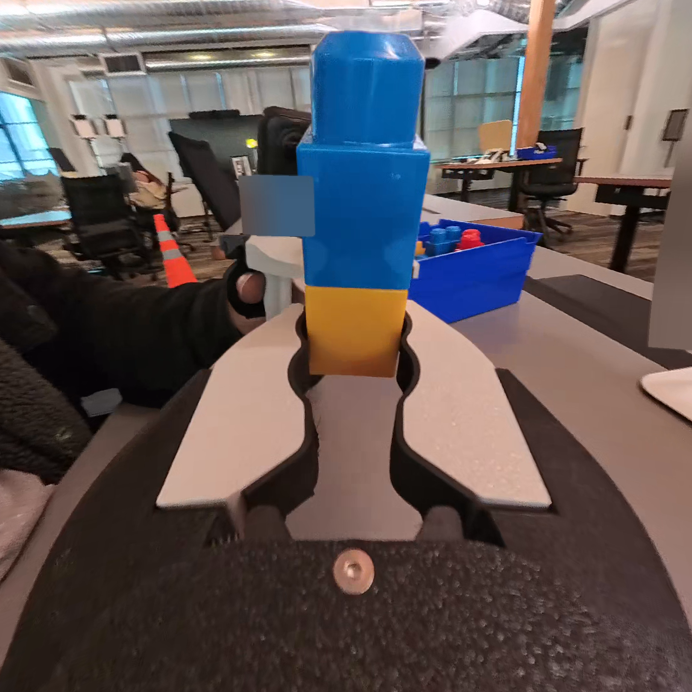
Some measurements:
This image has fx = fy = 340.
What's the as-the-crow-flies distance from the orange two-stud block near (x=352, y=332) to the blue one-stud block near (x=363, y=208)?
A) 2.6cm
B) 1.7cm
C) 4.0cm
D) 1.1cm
C) 4.0cm
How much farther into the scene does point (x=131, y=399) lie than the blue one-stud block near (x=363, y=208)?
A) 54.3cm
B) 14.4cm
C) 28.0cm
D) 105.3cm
C) 28.0cm
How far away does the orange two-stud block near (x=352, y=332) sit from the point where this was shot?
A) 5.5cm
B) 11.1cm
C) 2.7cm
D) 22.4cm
B) 11.1cm
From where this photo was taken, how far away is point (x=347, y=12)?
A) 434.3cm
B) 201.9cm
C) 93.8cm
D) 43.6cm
A) 434.3cm
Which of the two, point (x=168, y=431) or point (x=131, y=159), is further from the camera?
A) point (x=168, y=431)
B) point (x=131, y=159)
B) point (x=131, y=159)
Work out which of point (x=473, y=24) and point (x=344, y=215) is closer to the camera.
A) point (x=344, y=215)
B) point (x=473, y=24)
A) point (x=344, y=215)
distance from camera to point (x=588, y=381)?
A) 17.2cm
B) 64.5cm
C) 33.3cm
C) 33.3cm
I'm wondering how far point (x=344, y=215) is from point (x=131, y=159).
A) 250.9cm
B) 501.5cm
B) 501.5cm
